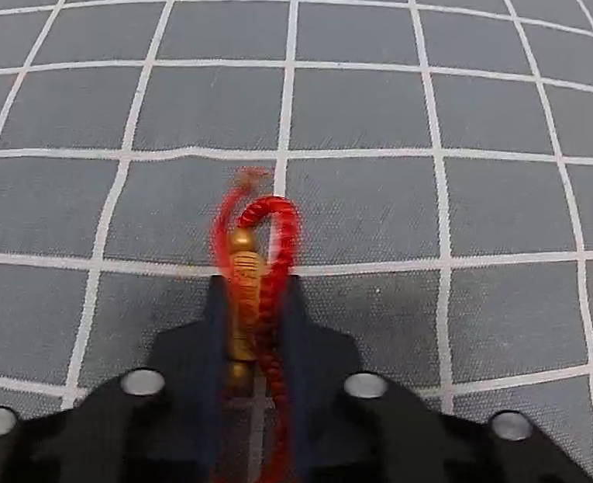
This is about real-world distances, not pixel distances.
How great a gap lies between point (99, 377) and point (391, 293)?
0.08 metres

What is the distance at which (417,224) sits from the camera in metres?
0.14

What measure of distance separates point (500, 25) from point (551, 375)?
5.61 inches

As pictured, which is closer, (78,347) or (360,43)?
(78,347)

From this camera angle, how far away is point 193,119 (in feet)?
0.48

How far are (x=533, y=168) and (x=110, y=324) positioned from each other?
0.464 feet

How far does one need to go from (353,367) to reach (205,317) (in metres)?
0.03

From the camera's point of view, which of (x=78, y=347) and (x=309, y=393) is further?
(x=78, y=347)

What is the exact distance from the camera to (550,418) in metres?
0.12

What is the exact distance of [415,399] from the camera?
0.253 ft

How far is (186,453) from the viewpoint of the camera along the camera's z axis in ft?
0.22

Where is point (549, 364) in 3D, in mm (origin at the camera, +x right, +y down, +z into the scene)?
(74, 38, 124)

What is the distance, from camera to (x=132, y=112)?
14.5 centimetres

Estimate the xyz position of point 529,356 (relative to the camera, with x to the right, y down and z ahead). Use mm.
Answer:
(67, 35, 124)

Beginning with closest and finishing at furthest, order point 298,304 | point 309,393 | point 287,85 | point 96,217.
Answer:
point 309,393, point 298,304, point 96,217, point 287,85

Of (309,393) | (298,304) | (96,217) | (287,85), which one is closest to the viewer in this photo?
(309,393)

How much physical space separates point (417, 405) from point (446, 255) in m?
0.07

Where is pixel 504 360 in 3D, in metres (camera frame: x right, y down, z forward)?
(0.059, 0.035, 0.124)

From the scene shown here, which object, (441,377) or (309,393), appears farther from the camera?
(441,377)

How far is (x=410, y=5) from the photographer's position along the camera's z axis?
177mm

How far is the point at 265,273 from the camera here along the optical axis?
11.5 centimetres

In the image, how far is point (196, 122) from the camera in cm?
14.6

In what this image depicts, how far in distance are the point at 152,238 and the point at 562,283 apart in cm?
12.4
